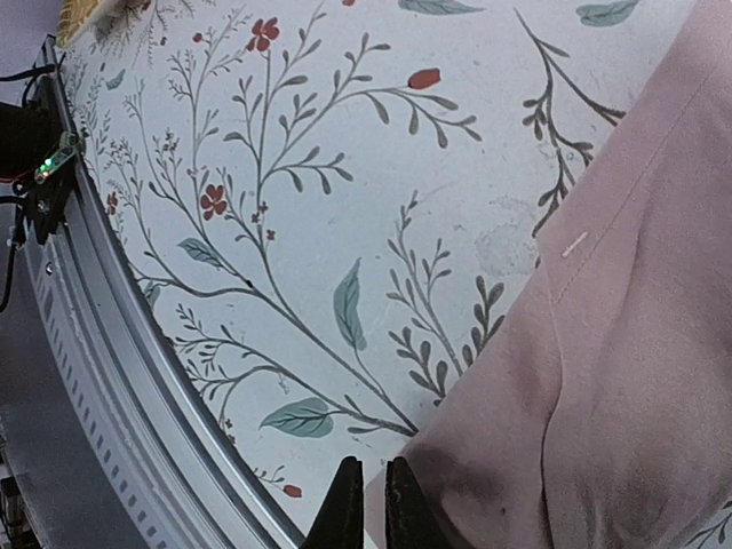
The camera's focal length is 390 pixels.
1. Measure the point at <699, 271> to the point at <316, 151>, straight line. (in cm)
Approximately 12.7 centimeters.
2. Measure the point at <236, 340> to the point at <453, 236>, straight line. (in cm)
Approximately 9.2 centimeters.
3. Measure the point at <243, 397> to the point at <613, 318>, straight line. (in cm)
Approximately 13.2 centimeters.
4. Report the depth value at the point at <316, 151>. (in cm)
Approximately 13.2 centimeters.
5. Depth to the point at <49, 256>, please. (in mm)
Approximately 232 millimeters.
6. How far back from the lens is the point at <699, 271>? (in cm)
Approximately 7.8 centimeters.
